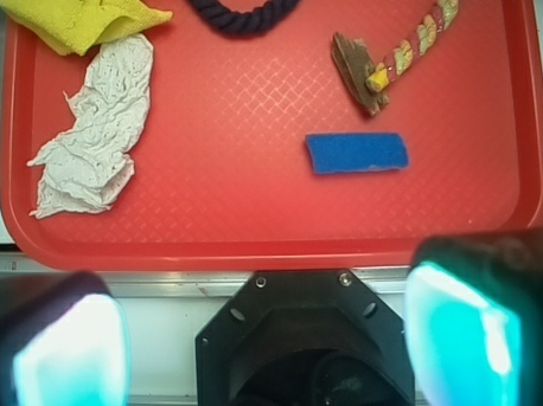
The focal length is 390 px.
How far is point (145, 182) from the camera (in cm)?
29.5
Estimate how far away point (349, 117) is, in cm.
30.3
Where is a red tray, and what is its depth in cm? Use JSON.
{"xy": [263, 221], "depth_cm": 29.4}
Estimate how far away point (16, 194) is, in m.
0.28
